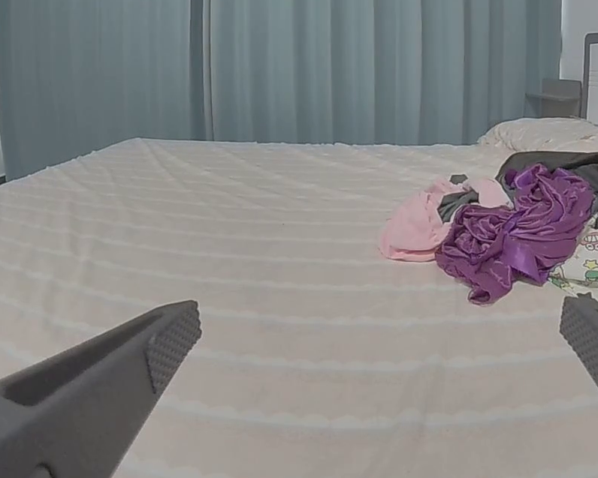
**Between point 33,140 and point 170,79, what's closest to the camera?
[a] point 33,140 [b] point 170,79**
b

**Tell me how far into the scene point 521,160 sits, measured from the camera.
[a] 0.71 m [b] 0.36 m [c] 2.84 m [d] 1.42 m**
a

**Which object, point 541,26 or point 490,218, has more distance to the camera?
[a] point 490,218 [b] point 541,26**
b

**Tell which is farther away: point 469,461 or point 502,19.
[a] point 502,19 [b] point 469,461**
a

